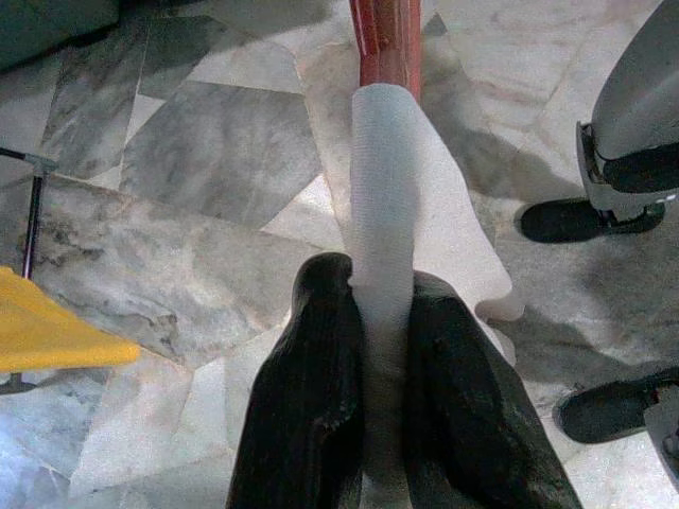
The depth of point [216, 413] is 81 cm.
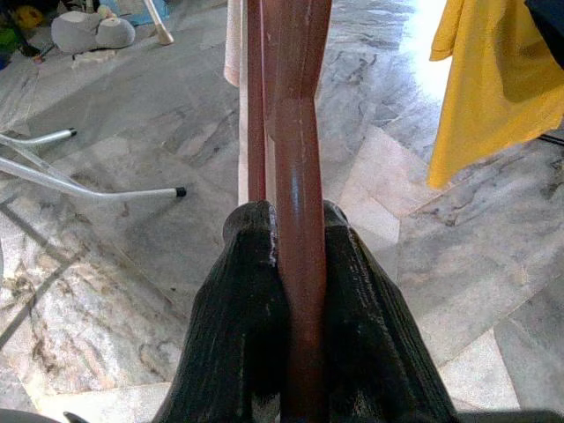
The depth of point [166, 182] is 107 cm.
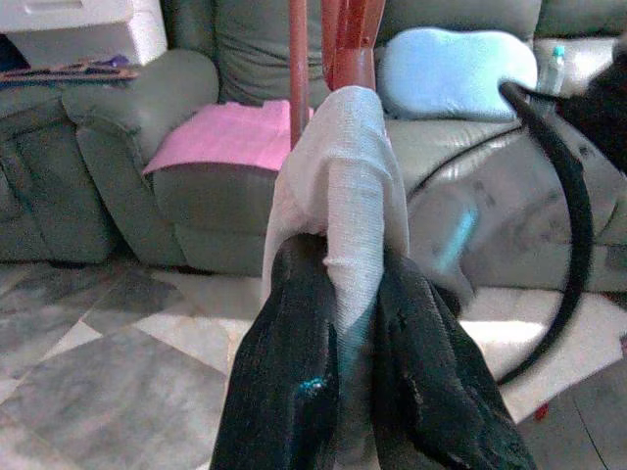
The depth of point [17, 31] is 98 cm.
